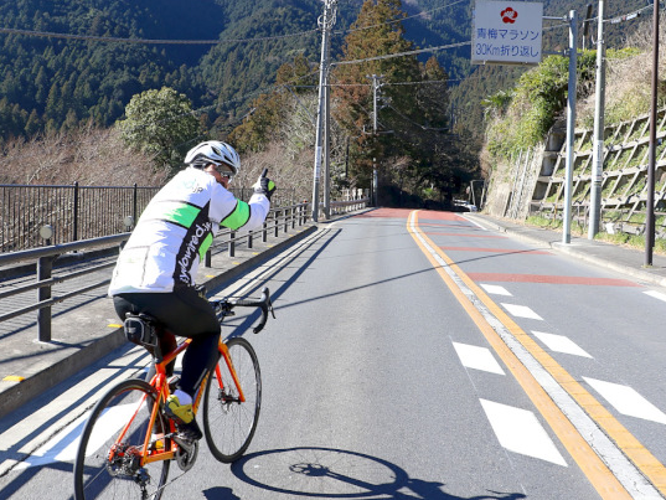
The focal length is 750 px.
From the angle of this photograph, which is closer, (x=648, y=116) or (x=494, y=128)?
(x=648, y=116)

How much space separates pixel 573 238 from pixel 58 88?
177ft

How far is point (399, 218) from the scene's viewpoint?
131 ft

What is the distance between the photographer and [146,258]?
145 inches

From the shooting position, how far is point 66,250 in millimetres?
6729

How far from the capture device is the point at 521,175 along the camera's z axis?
152 ft

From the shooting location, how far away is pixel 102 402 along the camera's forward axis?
3.45 meters

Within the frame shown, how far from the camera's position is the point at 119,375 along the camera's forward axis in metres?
6.34

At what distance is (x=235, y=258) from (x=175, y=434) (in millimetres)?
11131

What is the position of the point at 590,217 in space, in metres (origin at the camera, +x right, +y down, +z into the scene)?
(8.00, -1.00, 23.25)

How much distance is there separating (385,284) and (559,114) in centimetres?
3076

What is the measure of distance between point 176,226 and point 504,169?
53.3 meters

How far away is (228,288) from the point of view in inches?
457

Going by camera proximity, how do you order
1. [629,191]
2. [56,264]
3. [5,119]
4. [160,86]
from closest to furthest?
[56,264] → [629,191] → [5,119] → [160,86]

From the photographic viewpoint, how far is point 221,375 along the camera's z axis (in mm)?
4435

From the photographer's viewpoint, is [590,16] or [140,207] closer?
[140,207]

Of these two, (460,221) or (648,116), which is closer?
(648,116)

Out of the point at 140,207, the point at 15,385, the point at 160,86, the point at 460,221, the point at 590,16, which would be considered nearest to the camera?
the point at 15,385

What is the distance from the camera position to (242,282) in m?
12.4

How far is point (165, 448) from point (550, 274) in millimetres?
12328

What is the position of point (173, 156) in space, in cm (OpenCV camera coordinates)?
(-1186, -690, 5568)

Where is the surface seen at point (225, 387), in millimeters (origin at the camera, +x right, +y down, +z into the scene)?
(-643, 820, 4495)

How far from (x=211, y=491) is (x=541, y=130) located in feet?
130
